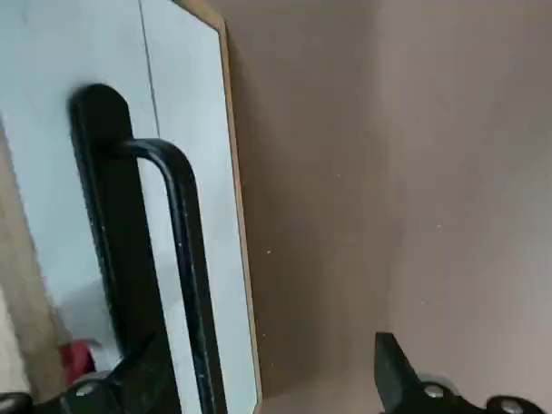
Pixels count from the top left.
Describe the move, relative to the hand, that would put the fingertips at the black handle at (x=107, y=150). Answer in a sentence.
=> Go 6 centimeters left, 8 centimeters up and 2 centimeters back.
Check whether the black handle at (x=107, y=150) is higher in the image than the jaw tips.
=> Yes.
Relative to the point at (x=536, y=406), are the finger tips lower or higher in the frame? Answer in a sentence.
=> The finger tips are higher in the frame.
